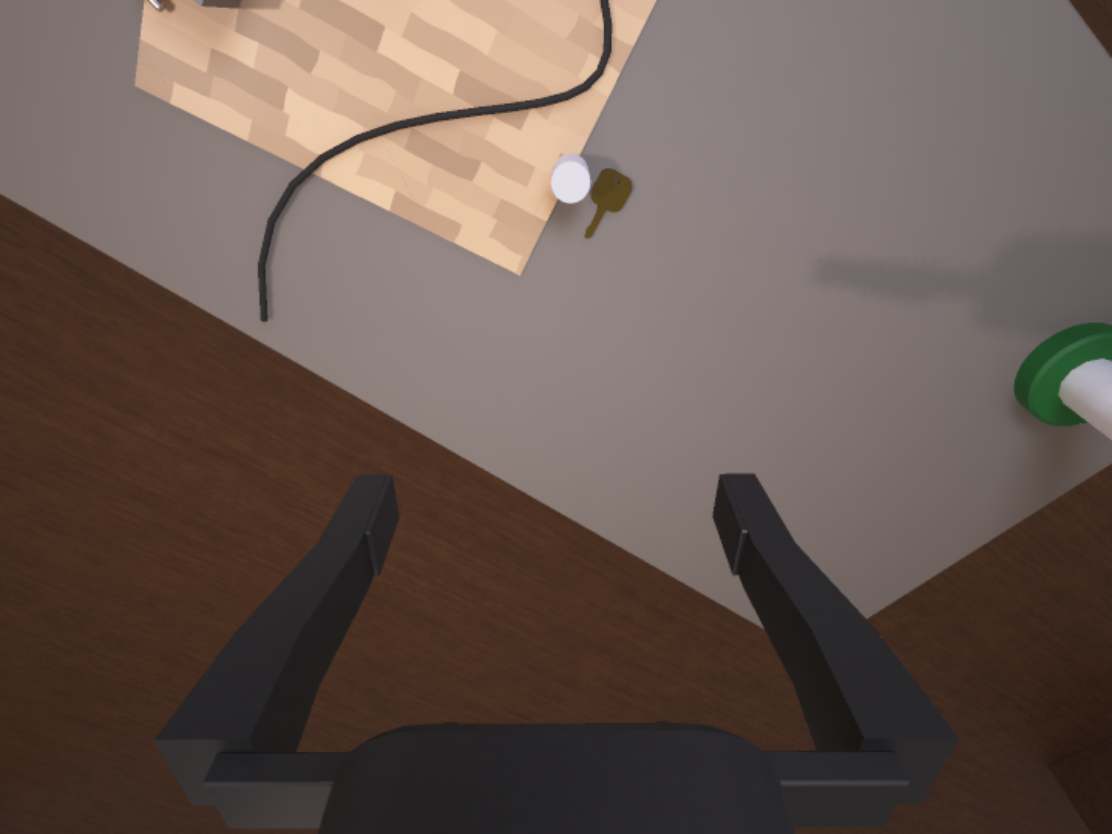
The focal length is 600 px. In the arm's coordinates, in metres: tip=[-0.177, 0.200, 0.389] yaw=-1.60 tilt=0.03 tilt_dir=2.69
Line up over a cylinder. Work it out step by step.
Cylinder: pixel (570, 178)
Where the gripper would land: (561, 219)
Offset right in the image: about 0.006 m
Offset up in the image: about 0.036 m
Image right, in the arm's axes = (cos(yaw), sin(yaw)) = (cos(-1.60), sin(-1.60)) = (-0.029, -1.000)
Image up, in the arm's axes = (-sin(yaw), cos(yaw)) = (1.000, -0.029)
Move = offset right * image right + offset up * image up = 0.006 * (-0.029, -1.000) + 0.036 * (1.000, -0.029) = (0.036, -0.007) m
New position = tip + move = (-0.177, 0.200) + (0.036, -0.007) = (-0.141, 0.193) m
Distance to move = sqrt(0.036^2 + (-0.007)^2) = 0.037 m
Lined up before the move (within 0.02 m)? 0.037 >= 0.02, so no
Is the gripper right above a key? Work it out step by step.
Key: pixel (609, 195)
Where the gripper would land: (561, 219)
Offset right in the image: about 0.035 m
Offset up in the image: about 0.018 m
Image right, in the arm's axes = (cos(yaw), sin(yaw)) = (cos(-1.60), sin(-1.60)) = (-0.029, -1.000)
Image up, in the arm's axes = (-sin(yaw), cos(yaw)) = (1.000, -0.029)
Move = offset right * image right + offset up * image up = 0.035 * (-0.029, -1.000) + 0.018 * (1.000, -0.029) = (0.017, -0.036) m
New position = tip + move = (-0.177, 0.200) + (0.017, -0.036) = (-0.160, 0.164) m
Distance to move = sqrt(0.017^2 + (-0.036)^2) = 0.040 m
Lined up (within 0.02 m)? 0.040 >= 0.02, so no
